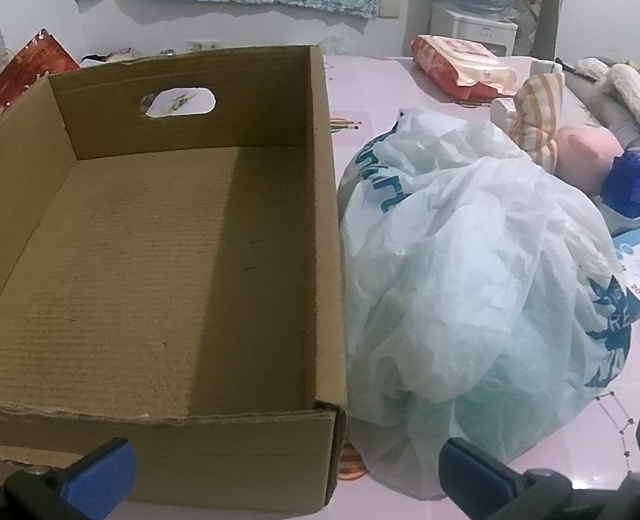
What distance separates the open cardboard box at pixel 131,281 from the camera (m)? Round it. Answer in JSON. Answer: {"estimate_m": 0.34}
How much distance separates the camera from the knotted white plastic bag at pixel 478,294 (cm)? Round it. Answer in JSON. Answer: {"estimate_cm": 20}
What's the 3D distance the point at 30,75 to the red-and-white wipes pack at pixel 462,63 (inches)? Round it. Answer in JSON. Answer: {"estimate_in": 50}
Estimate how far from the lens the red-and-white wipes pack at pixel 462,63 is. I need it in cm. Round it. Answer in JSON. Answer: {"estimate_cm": 59}
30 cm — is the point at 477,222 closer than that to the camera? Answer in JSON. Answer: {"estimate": true}
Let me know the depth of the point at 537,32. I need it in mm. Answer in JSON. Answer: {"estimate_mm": 1576}
